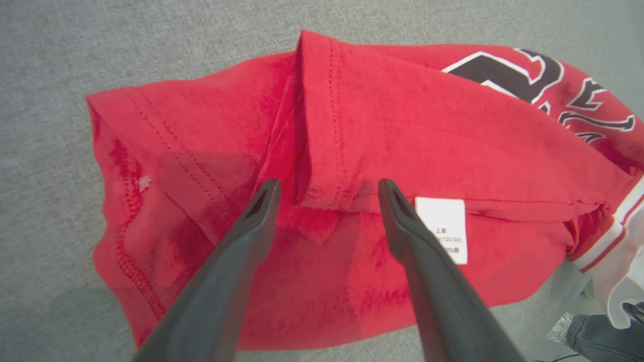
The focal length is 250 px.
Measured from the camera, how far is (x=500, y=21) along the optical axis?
8.10 inches

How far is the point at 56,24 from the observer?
88 mm
